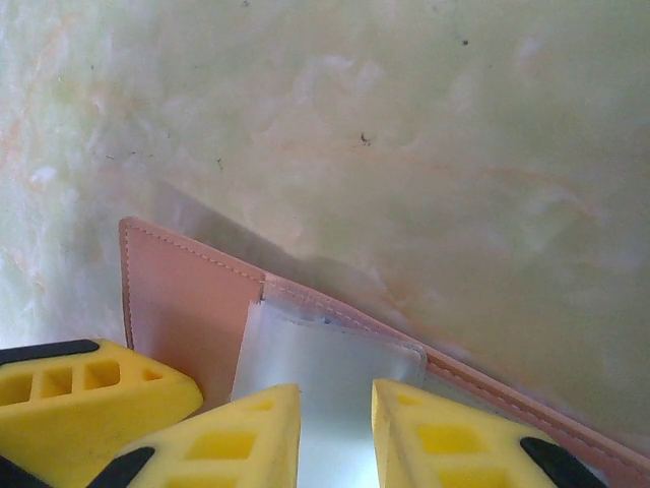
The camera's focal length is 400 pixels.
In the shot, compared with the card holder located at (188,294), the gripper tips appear lower.
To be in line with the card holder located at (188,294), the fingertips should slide 5.1 centimetres to the left.
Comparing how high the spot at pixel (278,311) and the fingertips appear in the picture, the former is higher.
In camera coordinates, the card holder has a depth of 14.0 centimetres.
